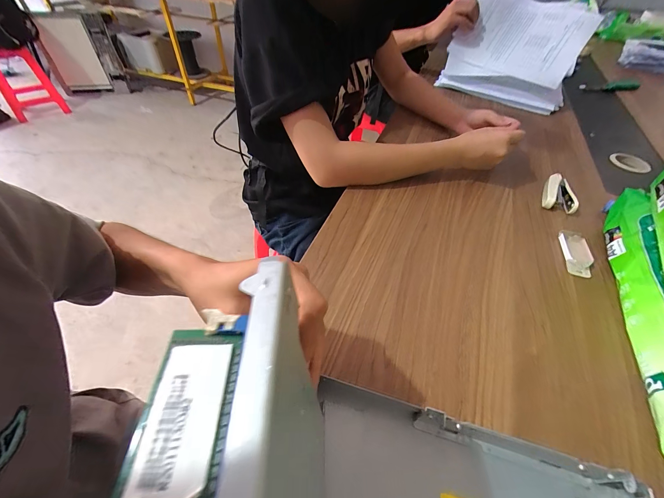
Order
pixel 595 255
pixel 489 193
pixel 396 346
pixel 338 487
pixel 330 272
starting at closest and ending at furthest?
1. pixel 338 487
2. pixel 396 346
3. pixel 330 272
4. pixel 595 255
5. pixel 489 193

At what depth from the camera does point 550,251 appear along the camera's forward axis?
41.7 centimetres

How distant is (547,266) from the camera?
1.297 ft

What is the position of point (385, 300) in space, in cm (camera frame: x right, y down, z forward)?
(6.4, 6.2, 34.9)

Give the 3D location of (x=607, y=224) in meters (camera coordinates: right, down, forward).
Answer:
(0.420, -0.038, 0.441)

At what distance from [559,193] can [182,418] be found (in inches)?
24.16

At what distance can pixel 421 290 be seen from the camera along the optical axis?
361 mm

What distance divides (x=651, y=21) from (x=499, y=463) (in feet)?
8.281

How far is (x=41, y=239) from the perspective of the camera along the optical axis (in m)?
0.218

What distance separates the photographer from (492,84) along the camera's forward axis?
852mm

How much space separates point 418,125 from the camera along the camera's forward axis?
686mm

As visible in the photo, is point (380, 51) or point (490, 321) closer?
point (490, 321)

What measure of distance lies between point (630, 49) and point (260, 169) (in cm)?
155.2

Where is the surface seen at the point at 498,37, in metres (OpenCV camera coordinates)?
(0.467, -0.595, 0.812)

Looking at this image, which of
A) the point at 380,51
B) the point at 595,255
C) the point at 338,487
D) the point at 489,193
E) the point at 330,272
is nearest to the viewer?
the point at 338,487

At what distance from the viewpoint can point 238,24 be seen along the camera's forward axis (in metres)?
0.383

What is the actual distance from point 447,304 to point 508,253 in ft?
0.461

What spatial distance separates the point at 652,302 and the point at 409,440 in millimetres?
318

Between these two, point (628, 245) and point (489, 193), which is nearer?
point (628, 245)

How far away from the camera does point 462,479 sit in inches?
9.17

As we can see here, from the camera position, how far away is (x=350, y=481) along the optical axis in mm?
224

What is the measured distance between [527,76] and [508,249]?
68.9 centimetres
